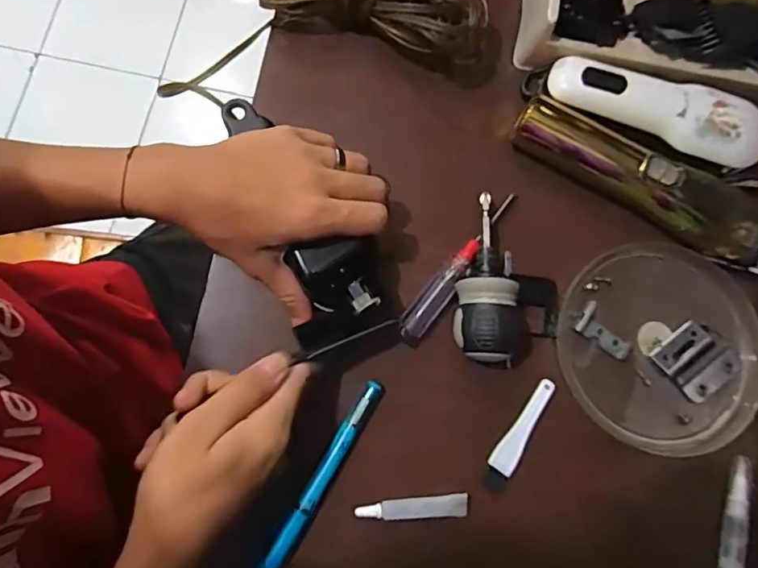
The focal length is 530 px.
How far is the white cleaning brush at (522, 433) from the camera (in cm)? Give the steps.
Edges: (553, 381), (487, 486)
Physical size across the line of sight ≈ 7.9 cm
Apparent size = √((553 - 487)² + (486 - 381)²) = 124 px
Distance from the camera = focal length · physical size / apparent size = 530 · 7.9 / 124 = 33.8 cm
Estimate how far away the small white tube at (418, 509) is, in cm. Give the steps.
Edges: (354, 510), (468, 505)
Physical size across the line of sight ≈ 7.0 cm
Apparent size = √((468 - 354)² + (510 - 505)²) = 114 px
Distance from the camera = focal length · physical size / apparent size = 530 · 7.0 / 114 = 32.5 cm
